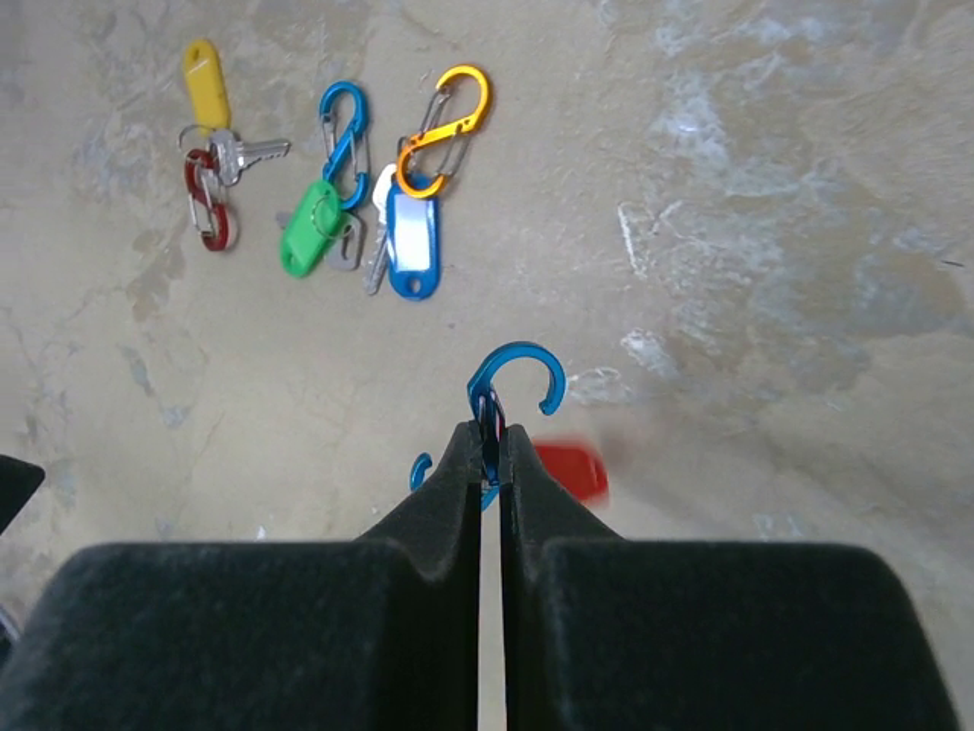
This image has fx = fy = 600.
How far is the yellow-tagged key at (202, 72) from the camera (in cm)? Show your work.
True span ≈ 4.6 cm
Edges: (195, 39), (215, 129)
Apparent span = √((215 − 195)² + (129 − 39)²) = 92 px
Distance from the camera = focal length × true span ÷ apparent span = 600 × 4.6 ÷ 92 = 30.0 cm
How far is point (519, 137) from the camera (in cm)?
21.1
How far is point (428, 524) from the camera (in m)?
0.08
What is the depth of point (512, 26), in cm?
20.8
